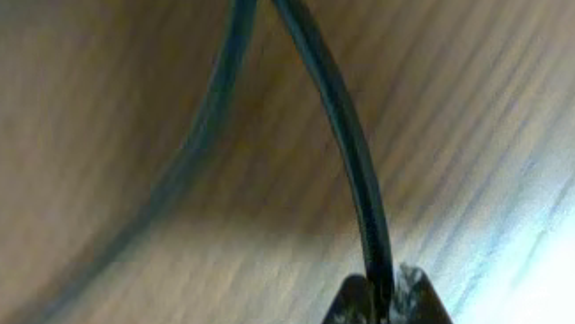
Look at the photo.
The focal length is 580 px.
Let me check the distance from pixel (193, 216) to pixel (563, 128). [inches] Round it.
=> 3 inches
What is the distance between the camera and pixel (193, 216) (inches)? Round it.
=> 5 inches
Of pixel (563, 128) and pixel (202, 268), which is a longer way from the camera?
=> Pixel (202, 268)
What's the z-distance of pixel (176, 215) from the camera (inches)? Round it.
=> 5 inches
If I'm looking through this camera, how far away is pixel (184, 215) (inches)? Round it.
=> 5 inches
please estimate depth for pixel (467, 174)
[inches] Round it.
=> 5 inches
